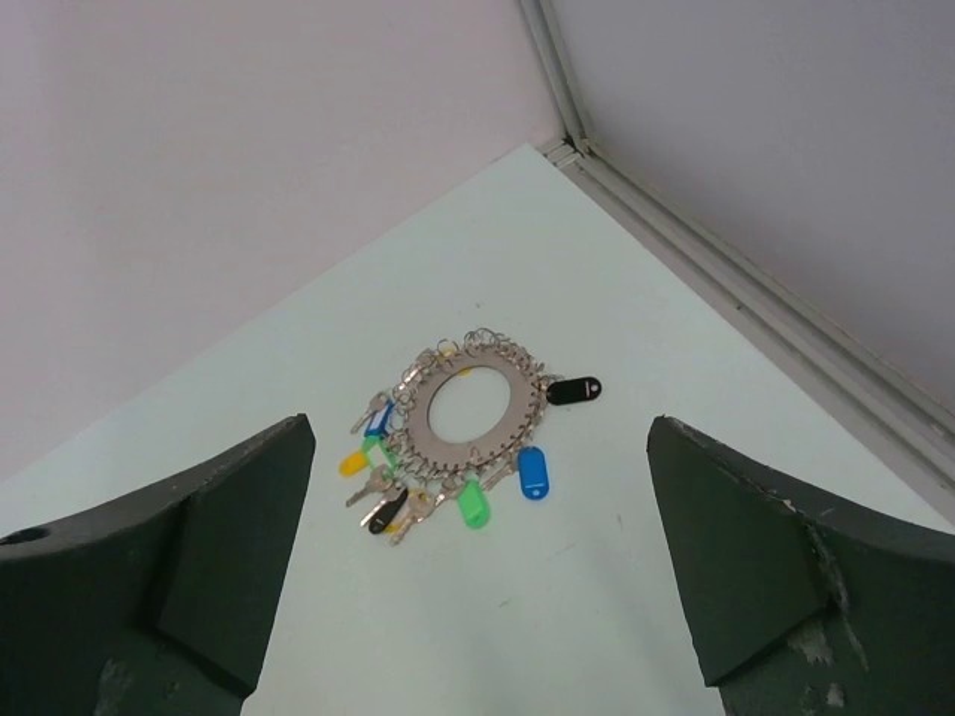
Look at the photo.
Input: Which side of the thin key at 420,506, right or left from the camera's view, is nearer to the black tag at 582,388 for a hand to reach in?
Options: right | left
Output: right
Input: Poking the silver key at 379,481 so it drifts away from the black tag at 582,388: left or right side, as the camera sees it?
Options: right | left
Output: right
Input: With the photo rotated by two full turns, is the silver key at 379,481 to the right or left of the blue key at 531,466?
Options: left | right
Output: left
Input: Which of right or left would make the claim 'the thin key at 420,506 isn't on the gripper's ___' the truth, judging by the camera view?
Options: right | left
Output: right
